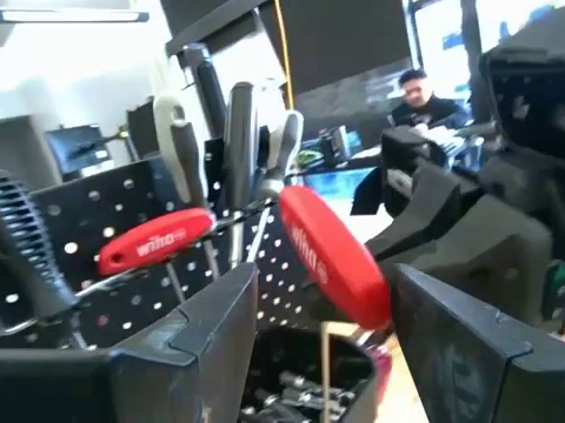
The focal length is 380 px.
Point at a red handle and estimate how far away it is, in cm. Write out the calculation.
Pixel: (167, 234)
Endpoints: (99, 264), (212, 217)
Apparent span = sqrt((212 - 99)^2 + (264 - 217)^2) = 122 px
Actual span: about 7.6 cm
Depth = focal length * actual span / apparent span = 380 * 7.6 / 122 = 23.7 cm
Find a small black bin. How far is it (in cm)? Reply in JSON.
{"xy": [285, 347], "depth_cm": 33.6}
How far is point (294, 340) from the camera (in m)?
0.331
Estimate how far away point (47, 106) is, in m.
3.471
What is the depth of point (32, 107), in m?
3.399
